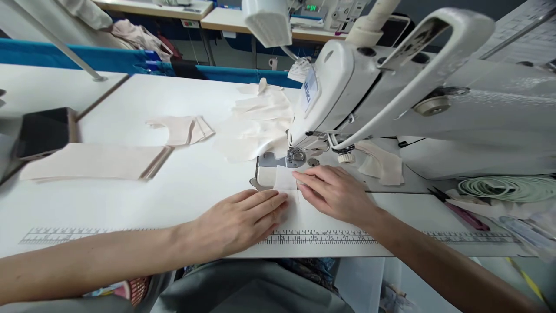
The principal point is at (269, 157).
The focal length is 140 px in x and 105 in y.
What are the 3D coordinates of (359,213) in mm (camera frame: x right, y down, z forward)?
(122, 101, 186)

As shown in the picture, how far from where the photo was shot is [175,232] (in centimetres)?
15.7

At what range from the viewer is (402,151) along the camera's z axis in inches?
12.80

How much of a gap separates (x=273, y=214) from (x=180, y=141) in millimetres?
248

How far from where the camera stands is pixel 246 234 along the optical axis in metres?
0.150

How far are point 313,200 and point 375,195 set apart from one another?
14.3cm

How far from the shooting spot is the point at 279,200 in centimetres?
19.3

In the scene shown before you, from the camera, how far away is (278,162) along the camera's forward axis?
11.04 inches

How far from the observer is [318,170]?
0.214 m

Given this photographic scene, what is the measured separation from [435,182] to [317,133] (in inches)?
13.40

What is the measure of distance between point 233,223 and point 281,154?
18.4 cm

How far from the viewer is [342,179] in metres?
0.201

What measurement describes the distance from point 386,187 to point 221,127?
38.5cm

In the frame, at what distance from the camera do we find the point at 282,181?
0.258 m

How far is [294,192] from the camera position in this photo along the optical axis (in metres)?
0.246

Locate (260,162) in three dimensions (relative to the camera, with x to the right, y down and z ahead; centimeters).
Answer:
(-1.7, 1.5, 27.8)

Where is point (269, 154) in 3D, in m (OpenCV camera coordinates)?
(0.000, -0.006, 0.288)
